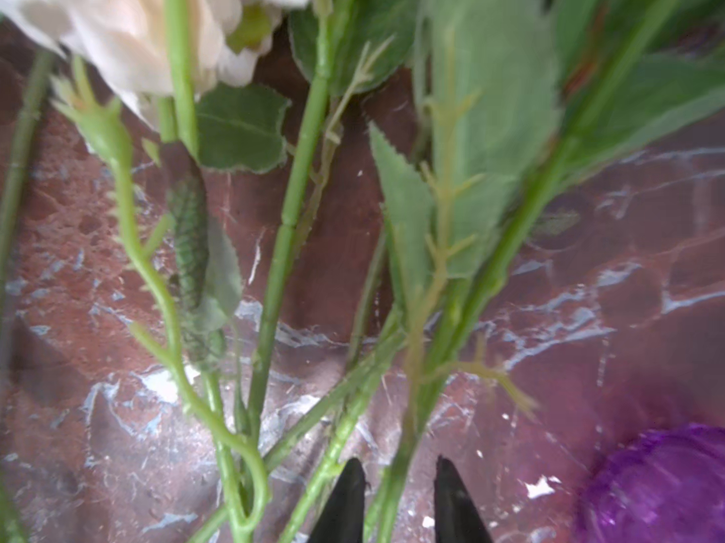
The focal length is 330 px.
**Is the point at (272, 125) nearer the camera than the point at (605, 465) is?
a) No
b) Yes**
b

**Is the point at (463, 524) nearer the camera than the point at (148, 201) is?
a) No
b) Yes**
b

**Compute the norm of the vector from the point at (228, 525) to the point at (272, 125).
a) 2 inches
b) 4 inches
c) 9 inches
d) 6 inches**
d

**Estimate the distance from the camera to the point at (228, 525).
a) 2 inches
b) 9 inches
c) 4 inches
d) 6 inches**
d

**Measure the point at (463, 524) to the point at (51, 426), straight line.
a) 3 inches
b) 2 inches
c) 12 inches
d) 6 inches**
d

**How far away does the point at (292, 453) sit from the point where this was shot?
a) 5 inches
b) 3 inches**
a

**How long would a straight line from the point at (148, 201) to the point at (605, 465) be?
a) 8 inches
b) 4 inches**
a

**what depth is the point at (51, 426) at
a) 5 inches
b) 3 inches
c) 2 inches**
a

